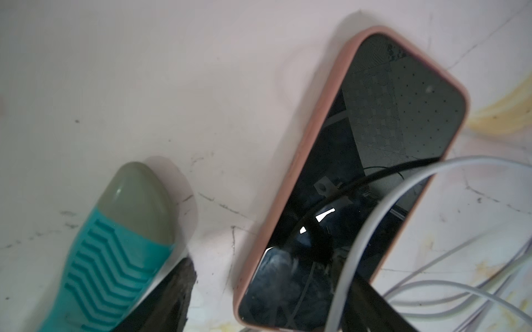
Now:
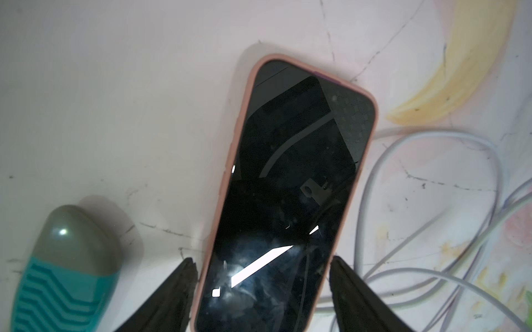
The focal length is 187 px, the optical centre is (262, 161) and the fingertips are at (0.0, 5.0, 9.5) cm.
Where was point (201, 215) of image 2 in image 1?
[258, 196]
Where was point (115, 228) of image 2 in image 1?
[173, 194]
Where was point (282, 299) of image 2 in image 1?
[327, 294]
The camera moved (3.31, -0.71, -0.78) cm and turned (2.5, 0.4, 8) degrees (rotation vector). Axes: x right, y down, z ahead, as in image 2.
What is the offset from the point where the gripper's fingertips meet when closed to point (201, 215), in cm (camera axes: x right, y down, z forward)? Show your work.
Match in image 1: (258, 196)
Lens distortion: small
Corrected for the turn = (258, 196) rotated by (-2.5, -0.4, -8) degrees = (262, 205)
Disparity in x = 262 − 201 = 61 px
Pixels from centre = 262 − 262 = 0 px
Depth = (focal length × move right − pixels from centre × move ahead) / disparity = (187 × 3.31 − 0 × (-0.78)) / 61 = (618.97 − 0) / 61 = 618.97 / 61 = 10.1 cm
Right of the camera ≈ -3.3 cm
Down from the camera ≈ 2.7 cm
Offset = (right, down, depth) − fingertips = (-3.3, 2.7, 10.1) − (0.0, 5.0, 9.5) = (-3.3, -2.3, 0.6) cm
Between the fingers? no
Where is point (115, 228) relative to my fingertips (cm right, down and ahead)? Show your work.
Match in image 1: (173, 194)
Lens distortion: small
Corrected for the turn = (173, 194) rotated by (-2.5, -0.4, -8) degrees = (177, 215)
Disparity in x = 177 − 115 = 62 px
Pixels from centre = 177 − 262 = -85 px
Depth = (focal length × move right − pixels from centre × move ahead) / disparity = (187 × 3.31 − (-85) × (-0.78)) / 62 = (618.97 − 66.3) / 62 = 552.67 / 62 = 8.9 cm
Right of the camera ≈ -7.1 cm
Down from the camera ≈ 3.0 cm
Offset = (right, down, depth) − fingertips = (-7.1, 3.0, 8.9) − (0.0, 5.0, 9.5) = (-7.1, -2.0, -0.6) cm
Between the fingers? no
